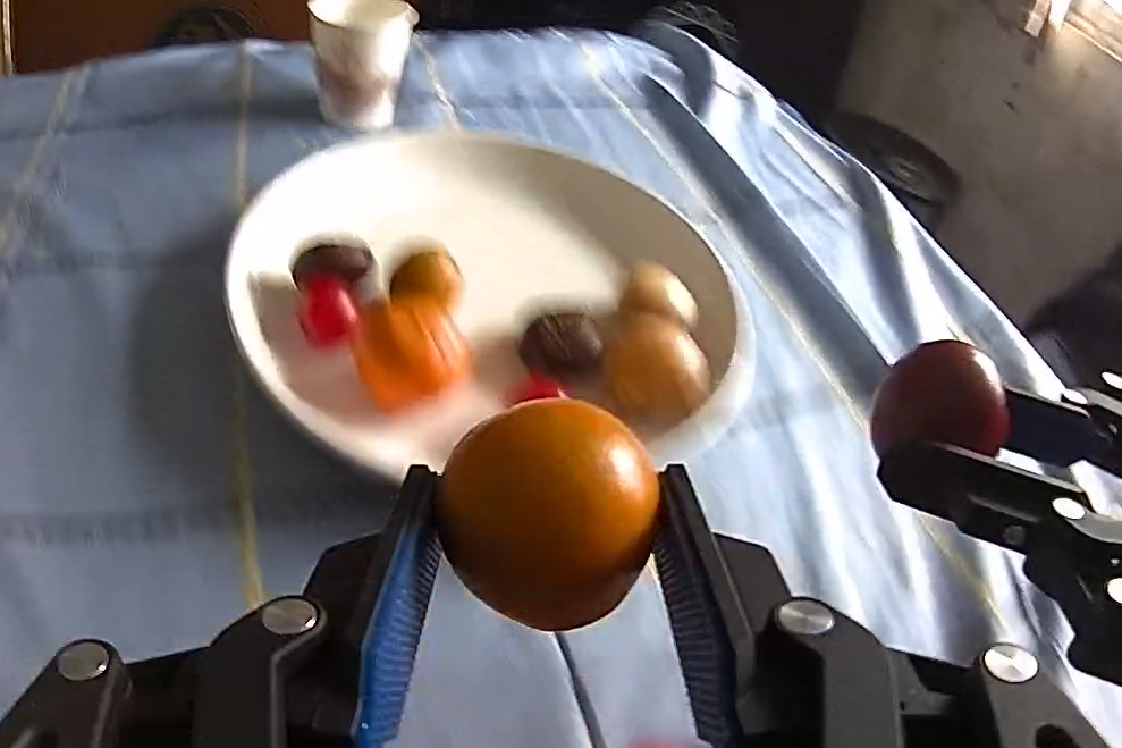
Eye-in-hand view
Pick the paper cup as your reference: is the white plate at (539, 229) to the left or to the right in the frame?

right

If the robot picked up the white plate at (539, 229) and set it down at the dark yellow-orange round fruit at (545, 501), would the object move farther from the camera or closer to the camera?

closer

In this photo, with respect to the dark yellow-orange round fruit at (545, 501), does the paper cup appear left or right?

left

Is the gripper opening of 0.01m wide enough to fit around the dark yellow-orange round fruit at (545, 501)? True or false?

false

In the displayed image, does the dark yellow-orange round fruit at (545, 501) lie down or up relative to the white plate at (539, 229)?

down

